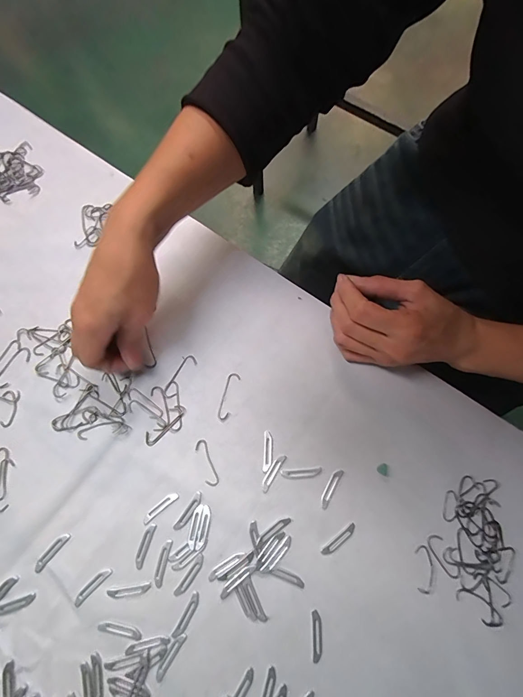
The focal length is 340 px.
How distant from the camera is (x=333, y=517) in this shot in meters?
0.28

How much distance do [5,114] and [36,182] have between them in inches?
4.50

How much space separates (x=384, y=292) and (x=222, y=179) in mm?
165

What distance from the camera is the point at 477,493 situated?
281 mm

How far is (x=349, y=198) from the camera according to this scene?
0.46m

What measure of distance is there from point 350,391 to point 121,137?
6.044ft

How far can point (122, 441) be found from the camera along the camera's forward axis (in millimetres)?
306

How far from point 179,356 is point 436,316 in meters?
0.23

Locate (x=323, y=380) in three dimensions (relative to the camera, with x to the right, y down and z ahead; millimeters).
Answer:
(57, 30, 315)

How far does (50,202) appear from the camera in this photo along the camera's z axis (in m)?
0.38

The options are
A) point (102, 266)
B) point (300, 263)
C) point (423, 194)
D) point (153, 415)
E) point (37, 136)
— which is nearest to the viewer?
point (102, 266)

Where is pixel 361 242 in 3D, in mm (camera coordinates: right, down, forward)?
(126, -134, 432)

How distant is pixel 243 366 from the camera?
0.32 m

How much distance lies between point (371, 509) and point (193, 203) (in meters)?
0.29

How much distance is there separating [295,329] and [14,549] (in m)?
0.30

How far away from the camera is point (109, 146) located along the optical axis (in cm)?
161.4

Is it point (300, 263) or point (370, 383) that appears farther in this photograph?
point (300, 263)

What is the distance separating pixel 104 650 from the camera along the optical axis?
0.26 metres

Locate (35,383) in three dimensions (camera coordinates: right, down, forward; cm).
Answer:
(-21.3, 3.3, 32.4)

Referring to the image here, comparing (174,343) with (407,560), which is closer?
(407,560)

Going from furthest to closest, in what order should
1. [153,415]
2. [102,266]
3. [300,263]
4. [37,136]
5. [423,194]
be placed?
1. [300,263]
2. [37,136]
3. [423,194]
4. [153,415]
5. [102,266]

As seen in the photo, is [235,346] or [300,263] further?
[300,263]

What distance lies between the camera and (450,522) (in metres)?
0.28
